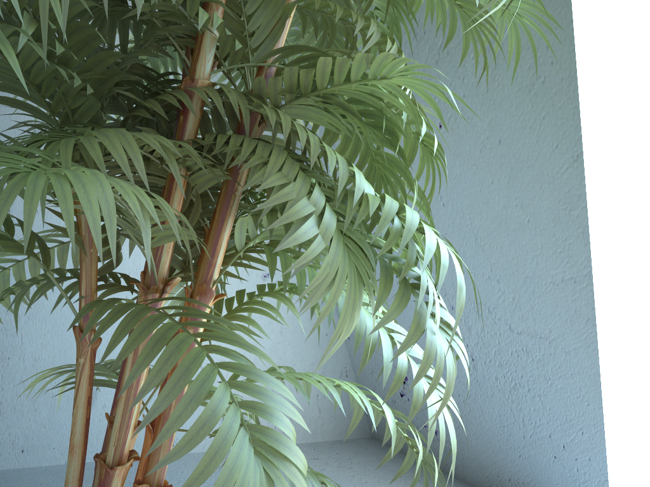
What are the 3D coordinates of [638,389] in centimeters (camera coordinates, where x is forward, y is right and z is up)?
(191, 106, -49)

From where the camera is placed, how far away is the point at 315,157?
1.88ft

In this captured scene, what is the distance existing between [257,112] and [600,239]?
1179 millimetres

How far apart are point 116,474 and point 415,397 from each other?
14.1 inches

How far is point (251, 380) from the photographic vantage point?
784 mm

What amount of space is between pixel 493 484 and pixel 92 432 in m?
1.52

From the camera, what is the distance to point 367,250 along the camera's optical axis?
56 cm

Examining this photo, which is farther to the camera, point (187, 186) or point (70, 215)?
point (187, 186)

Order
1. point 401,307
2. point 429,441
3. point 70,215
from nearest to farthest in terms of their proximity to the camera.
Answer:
1. point 70,215
2. point 401,307
3. point 429,441

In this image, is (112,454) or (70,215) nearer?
(70,215)

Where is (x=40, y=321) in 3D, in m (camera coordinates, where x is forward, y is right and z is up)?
(1.62, -0.82, -0.22)

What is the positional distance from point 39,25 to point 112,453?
0.47m

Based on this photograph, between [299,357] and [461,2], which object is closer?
[461,2]

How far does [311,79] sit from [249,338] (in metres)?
1.61

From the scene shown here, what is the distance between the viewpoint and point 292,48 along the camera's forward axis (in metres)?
0.68

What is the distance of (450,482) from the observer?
232 centimetres

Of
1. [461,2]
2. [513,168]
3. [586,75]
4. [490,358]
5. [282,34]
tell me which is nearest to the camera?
[282,34]

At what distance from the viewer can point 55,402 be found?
1681mm

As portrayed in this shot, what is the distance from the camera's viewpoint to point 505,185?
1583 mm

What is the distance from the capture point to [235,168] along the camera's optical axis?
708 millimetres

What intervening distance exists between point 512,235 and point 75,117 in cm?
132

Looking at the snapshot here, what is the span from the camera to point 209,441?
2.08 m

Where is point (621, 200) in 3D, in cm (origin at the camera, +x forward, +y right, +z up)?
(160, 84, 12)
